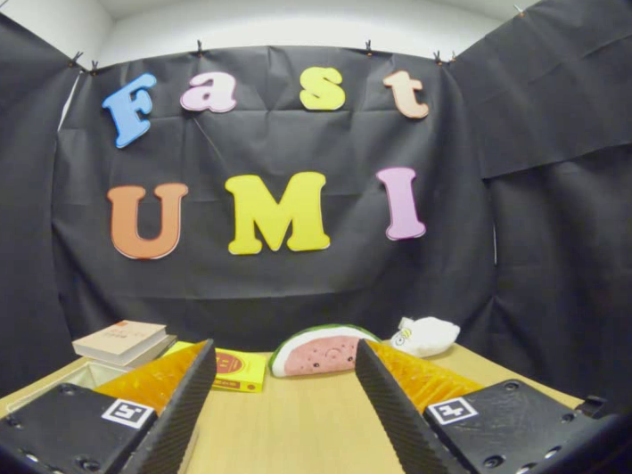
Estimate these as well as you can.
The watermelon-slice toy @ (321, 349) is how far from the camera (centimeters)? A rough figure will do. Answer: It's roughly 66 cm from the lens.
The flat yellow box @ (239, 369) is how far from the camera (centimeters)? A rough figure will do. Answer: It's roughly 62 cm from the lens.
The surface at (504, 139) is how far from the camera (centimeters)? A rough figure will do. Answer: It's roughly 89 cm from the lens.
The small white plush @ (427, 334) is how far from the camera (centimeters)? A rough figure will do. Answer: It's roughly 68 cm from the lens.
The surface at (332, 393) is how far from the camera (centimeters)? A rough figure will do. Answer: It's roughly 58 cm from the lens.
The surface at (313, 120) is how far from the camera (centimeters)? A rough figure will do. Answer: It's roughly 101 cm from the lens.
